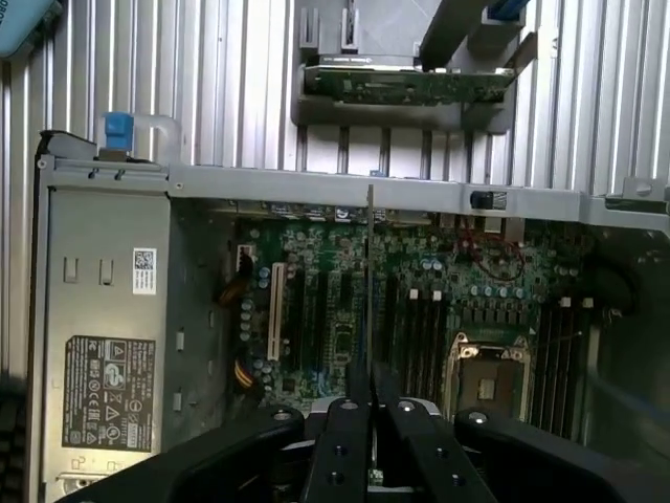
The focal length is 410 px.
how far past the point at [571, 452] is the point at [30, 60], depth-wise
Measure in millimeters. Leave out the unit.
297

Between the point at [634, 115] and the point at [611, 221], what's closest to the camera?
point at [611, 221]

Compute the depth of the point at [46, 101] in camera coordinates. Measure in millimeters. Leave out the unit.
383

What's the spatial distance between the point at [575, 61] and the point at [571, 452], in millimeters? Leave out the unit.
420

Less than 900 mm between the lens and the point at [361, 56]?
yes

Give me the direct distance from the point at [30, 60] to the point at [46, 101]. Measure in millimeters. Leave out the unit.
40

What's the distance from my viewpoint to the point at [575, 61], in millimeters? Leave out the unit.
389

